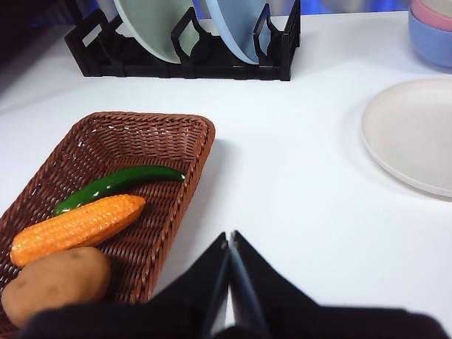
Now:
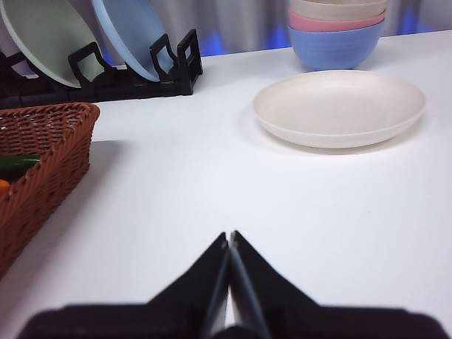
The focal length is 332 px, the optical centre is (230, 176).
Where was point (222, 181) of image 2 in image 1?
[325, 213]
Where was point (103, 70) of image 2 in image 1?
[198, 38]
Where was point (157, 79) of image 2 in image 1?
[256, 62]
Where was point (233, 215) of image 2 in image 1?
[336, 259]
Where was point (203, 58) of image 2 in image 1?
[300, 19]
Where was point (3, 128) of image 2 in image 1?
[126, 128]
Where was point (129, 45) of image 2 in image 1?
[233, 27]
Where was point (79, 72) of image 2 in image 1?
[179, 47]
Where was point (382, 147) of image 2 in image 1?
out of view
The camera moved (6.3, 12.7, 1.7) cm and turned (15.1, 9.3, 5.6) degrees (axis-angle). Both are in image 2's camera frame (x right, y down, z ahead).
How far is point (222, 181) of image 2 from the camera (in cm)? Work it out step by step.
Same point in image 1: (325, 213)
Lens distortion: small
Corrected for the turn = (325, 213) rotated by (-15.1, -9.3, -5.6) degrees = (280, 296)
Parallax in y = 296 - 181 = 115 px
Pixels from centre = 296 - 176 = 120 px
Depth = (focal length × move down - pixels from centre × move ahead) / parallax = (332 × 12.7 - 120 × 1.7) / 115 = (4216.4 - 204) / 115 = 4012.4 / 115 = 34.9 cm
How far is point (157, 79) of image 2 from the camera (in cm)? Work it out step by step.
Same point in image 1: (256, 62)
Lens distortion: small
Corrected for the turn = (256, 62) rotated by (-15.1, -9.3, -5.6) degrees = (195, 154)
Parallax in y = 154 - 79 = 75 px
Pixels from centre = 154 - 176 = -22 px
Depth = (focal length × move down - pixels from centre × move ahead) / parallax = (332 × 12.7 - (-22) × 1.7) / 75 = (4216.4 - (-37.4)) / 75 = 4253.8 / 75 = 56.7 cm
